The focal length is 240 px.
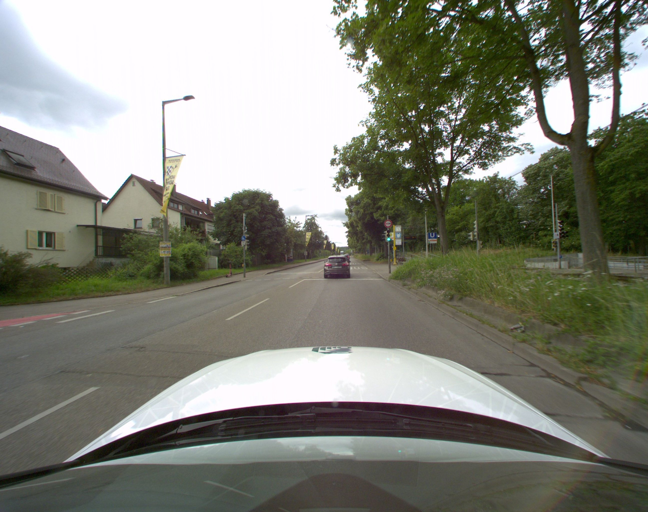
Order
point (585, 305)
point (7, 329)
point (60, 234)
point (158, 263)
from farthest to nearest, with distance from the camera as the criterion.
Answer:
point (60, 234) → point (158, 263) → point (7, 329) → point (585, 305)

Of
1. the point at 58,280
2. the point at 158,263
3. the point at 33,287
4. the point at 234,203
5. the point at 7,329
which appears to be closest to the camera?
the point at 7,329

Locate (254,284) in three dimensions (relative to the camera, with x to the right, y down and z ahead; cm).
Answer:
(-444, 176, 1450)

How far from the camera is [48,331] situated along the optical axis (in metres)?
5.72

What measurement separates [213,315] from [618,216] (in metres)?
29.7

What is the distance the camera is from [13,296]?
9471mm

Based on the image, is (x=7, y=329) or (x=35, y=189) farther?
(x=35, y=189)

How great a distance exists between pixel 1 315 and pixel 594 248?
16.3 m

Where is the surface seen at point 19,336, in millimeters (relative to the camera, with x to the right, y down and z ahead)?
(-6798, 1785, 5334)

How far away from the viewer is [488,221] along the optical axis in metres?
33.3

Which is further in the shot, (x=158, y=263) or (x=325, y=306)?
(x=158, y=263)

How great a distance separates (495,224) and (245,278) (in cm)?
3113

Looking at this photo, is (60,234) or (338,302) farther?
(60,234)

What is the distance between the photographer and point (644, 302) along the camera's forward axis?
3072mm

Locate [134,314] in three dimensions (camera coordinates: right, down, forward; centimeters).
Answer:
(-582, 178, 727)

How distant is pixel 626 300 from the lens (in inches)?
119

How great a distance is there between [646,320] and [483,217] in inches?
1508

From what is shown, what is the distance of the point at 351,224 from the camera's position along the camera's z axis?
144 ft

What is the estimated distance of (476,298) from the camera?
5805mm

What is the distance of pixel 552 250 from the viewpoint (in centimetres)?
2520

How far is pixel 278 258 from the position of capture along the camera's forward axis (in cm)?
4082

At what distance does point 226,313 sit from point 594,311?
7.44 metres

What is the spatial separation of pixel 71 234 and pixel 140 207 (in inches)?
481
